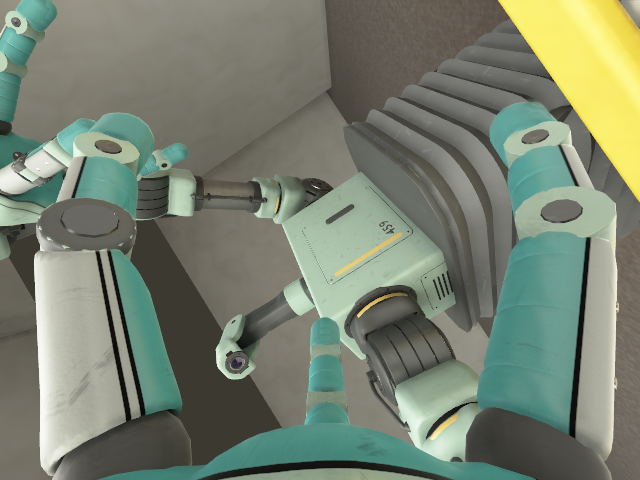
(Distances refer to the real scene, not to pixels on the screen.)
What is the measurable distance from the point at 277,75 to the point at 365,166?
3.339 m

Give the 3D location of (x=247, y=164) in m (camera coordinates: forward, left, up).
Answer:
(4.860, 1.208, 1.258)

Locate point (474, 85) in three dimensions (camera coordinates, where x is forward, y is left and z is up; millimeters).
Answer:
(412, -218, 218)

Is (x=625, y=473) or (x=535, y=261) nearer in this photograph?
(x=535, y=261)

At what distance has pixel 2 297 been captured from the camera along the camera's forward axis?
2.311 metres

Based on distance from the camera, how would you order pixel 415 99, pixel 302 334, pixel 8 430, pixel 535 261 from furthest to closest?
pixel 302 334
pixel 8 430
pixel 415 99
pixel 535 261

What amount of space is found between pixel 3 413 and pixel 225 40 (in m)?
3.191

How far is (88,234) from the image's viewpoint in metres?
0.063

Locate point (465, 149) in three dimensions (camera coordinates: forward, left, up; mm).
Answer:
(362, -181, 112)

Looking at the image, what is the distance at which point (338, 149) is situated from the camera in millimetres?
4738

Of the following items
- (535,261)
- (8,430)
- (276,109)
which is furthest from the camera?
(276,109)

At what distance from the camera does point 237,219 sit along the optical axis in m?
4.876

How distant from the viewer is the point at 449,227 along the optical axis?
1.185ft

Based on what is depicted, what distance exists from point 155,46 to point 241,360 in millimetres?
2614

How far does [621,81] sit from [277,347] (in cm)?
507.2

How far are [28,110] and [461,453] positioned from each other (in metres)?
3.068

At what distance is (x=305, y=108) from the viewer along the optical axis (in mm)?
4781

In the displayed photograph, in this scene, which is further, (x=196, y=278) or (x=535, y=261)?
(x=196, y=278)

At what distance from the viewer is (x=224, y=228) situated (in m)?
4.894

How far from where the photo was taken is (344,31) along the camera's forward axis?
2.746 meters

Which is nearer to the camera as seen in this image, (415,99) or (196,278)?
(415,99)

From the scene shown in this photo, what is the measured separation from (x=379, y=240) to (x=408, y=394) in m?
0.228

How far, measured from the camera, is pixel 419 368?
0.355 meters
